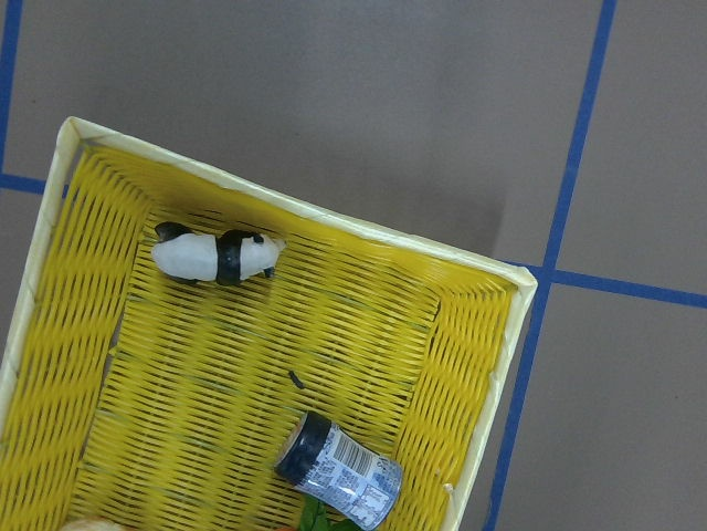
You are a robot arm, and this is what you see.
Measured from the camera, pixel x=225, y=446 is 37.5 centimeters away.
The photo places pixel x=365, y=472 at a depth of 33.8 centimeters.
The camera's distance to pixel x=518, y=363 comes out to 38.9 centimeters.
